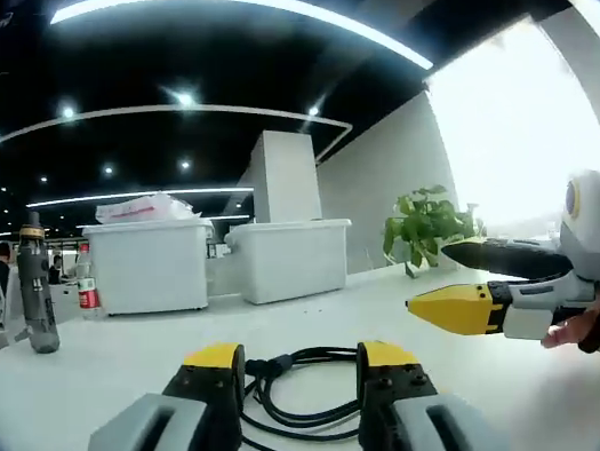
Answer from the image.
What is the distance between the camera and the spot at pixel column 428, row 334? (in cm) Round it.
roughly 27 centimeters
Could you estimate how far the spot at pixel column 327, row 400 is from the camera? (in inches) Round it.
roughly 7 inches
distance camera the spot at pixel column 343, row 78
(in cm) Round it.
roughly 250 centimeters
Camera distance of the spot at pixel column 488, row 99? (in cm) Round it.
roughly 157 centimeters
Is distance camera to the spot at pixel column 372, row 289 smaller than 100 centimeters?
yep
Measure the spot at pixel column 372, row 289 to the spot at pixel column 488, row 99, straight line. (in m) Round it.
roughly 2.31 meters
